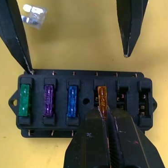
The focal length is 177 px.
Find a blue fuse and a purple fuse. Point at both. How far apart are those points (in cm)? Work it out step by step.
Blue fuse: pixel (73, 100), depth ≈ 12.1 cm
Purple fuse: pixel (48, 101), depth ≈ 12.0 cm
Offset in the image plane ≈ 1.7 cm
Depth offset = 12.1 - 12.0 = 0.1 cm
Distance = sqrt(offset in the image plane^2 + depth offset^2) = sqrt(1.7^2 + 0.1^2) = 1.7 cm
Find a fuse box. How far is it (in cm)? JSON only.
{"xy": [84, 105], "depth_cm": 12.4}
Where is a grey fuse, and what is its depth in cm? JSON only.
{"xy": [33, 14], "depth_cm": 14.1}
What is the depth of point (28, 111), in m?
0.118
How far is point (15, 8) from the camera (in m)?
0.111
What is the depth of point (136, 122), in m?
0.127
